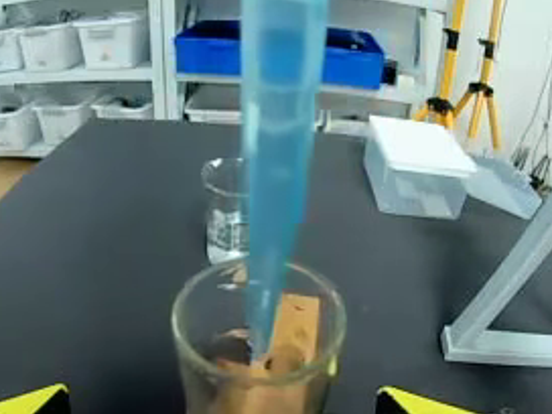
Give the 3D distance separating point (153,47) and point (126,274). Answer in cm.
The 3D distance between point (153,47) and point (126,274) comes to 158.3 cm.
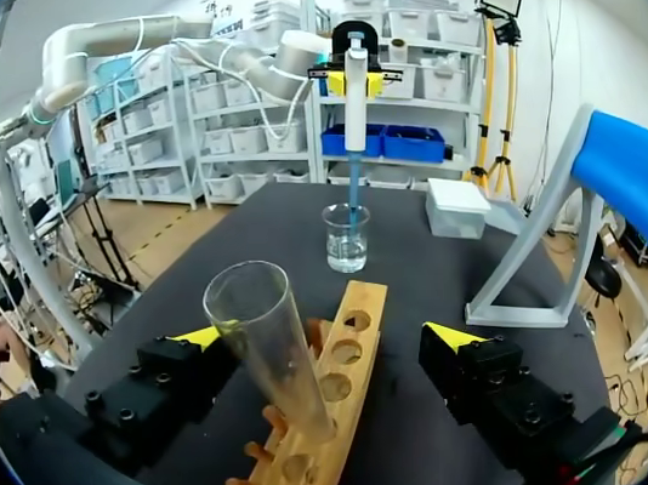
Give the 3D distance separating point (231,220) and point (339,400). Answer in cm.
The 3D distance between point (231,220) and point (339,400) comes to 47.6 cm.
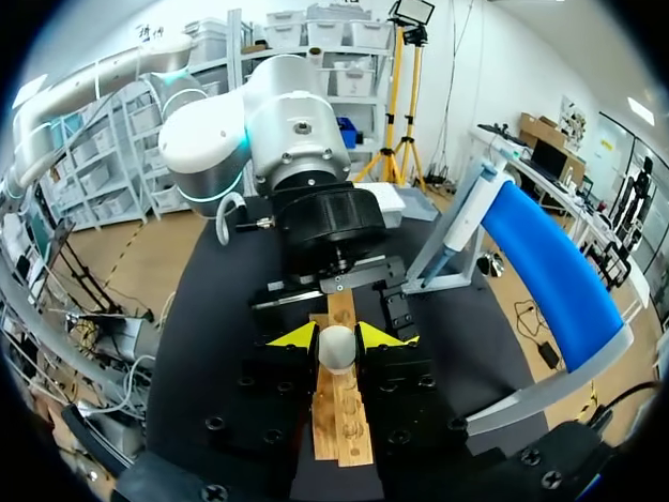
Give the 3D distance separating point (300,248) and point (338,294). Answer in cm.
The 3D distance between point (300,248) and point (338,294) comes to 20.5 cm.
